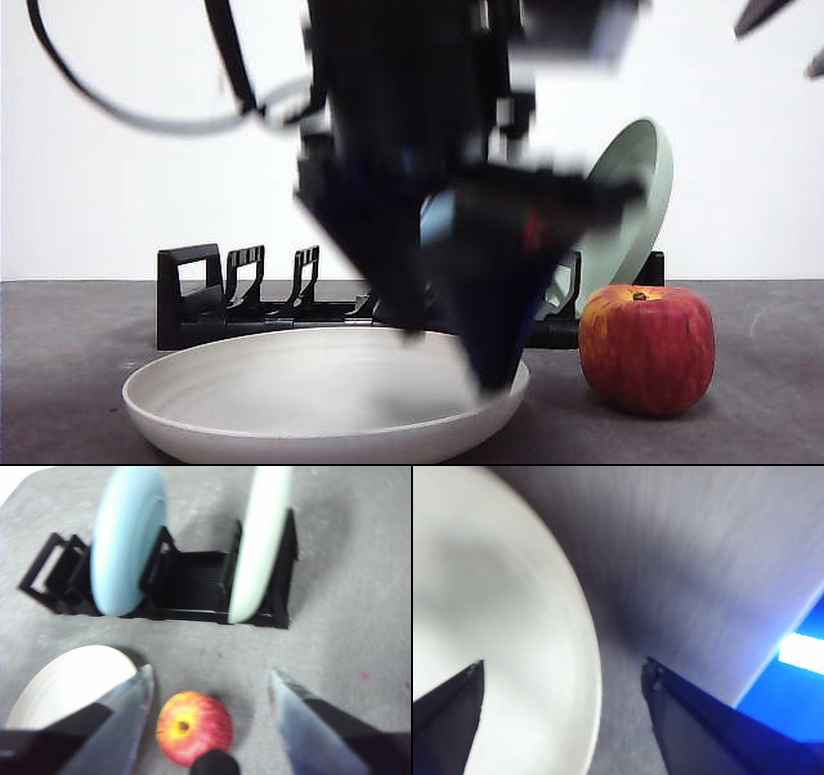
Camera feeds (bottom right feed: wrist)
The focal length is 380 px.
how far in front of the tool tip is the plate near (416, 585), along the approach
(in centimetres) About 4.5 centimetres.
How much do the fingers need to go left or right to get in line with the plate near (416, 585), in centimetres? Left 6.5 centimetres.
